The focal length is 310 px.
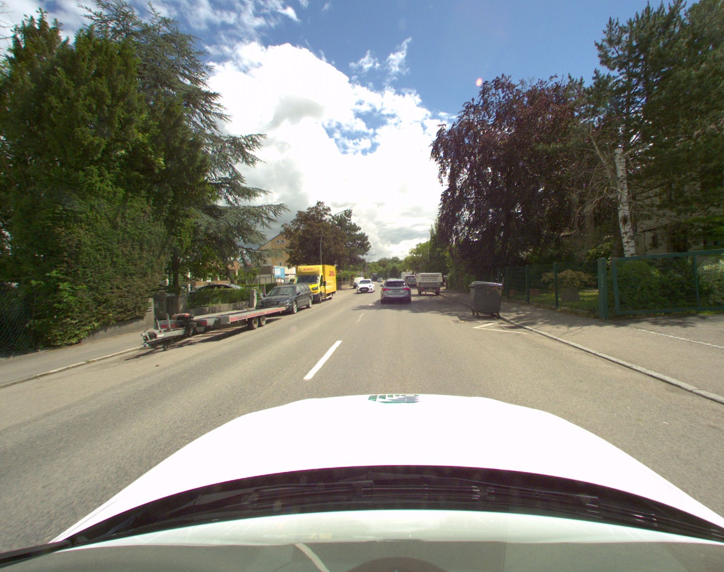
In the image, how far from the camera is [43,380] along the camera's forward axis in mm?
6166

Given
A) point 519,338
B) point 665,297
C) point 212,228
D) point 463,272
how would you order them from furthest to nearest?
point 463,272
point 212,228
point 665,297
point 519,338

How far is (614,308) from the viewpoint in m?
8.29

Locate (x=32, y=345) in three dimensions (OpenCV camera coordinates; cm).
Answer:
(-849, 151, 901)

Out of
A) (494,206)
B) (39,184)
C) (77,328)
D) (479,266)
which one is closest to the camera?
(39,184)

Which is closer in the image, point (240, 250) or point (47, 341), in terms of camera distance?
point (47, 341)

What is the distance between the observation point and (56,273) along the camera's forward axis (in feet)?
28.5

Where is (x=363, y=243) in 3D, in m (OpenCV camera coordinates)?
(0.47, -6.85, 50.54)

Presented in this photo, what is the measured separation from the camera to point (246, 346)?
26.2 feet

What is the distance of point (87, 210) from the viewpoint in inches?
356

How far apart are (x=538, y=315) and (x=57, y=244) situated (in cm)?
1396

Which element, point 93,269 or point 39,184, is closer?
point 39,184

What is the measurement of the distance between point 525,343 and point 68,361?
32.9 feet

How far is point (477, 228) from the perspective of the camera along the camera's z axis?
18.3 metres

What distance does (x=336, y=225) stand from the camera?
161ft

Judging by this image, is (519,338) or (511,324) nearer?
(519,338)

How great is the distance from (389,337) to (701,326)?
701 cm

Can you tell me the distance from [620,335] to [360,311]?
9.93m

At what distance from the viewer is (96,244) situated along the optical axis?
944cm

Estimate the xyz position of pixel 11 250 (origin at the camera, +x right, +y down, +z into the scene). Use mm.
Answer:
(-8995, -910, 8917)

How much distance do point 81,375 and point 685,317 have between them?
13.3 meters

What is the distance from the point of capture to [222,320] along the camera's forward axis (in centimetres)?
920

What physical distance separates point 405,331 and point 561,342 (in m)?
3.80
